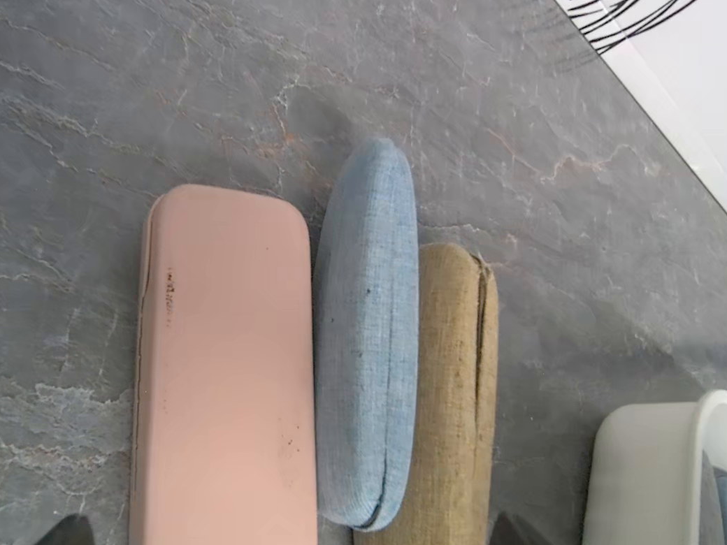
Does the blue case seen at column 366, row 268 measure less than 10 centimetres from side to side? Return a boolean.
true
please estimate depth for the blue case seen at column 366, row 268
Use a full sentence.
The range from the camera to the blue case seen at column 366, row 268 is 19.3 centimetres.
